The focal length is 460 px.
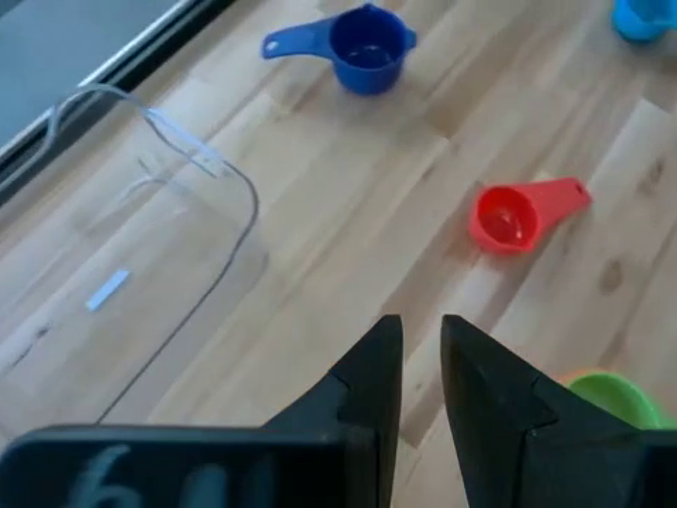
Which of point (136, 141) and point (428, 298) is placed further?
point (136, 141)

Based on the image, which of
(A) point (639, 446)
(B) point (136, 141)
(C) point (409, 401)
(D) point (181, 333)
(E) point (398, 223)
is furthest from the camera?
(B) point (136, 141)

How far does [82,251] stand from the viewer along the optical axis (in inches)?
16.24

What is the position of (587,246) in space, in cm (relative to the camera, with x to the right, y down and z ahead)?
(23.1, -0.7, 40.1)

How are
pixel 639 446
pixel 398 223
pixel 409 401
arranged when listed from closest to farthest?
pixel 639 446, pixel 409 401, pixel 398 223

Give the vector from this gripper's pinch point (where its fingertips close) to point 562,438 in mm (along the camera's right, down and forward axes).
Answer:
(6, 2, -55)

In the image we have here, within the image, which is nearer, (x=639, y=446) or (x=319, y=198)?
(x=639, y=446)

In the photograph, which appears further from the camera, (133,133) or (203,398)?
(133,133)

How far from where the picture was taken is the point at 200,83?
0.468 meters

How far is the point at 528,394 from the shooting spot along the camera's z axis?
6.5 centimetres

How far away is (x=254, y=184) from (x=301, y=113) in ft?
0.285

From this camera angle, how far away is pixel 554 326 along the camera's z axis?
378 mm

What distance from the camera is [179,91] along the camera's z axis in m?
0.466

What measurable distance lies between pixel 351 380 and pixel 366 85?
16.01 inches

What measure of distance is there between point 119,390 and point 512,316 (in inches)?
12.82

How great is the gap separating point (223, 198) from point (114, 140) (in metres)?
0.121

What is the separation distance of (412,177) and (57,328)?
1.074 feet

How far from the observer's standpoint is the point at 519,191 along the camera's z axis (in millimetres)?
390

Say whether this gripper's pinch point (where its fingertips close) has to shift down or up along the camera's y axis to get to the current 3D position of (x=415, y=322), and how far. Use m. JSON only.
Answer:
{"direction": "down", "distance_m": 0.038}

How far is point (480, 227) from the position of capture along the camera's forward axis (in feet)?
1.224

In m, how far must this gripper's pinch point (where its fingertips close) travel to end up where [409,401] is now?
0.276

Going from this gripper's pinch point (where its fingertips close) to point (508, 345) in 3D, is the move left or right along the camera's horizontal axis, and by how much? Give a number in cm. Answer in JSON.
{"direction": "right", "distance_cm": 12.3}

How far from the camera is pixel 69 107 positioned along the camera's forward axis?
0.449 metres

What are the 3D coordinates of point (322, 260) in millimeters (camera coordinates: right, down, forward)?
(-13, 6, 404)

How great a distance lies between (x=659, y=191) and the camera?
418 millimetres

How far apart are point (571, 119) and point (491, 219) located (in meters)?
0.155

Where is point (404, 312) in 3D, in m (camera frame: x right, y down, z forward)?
(0.057, 0.050, 0.386)
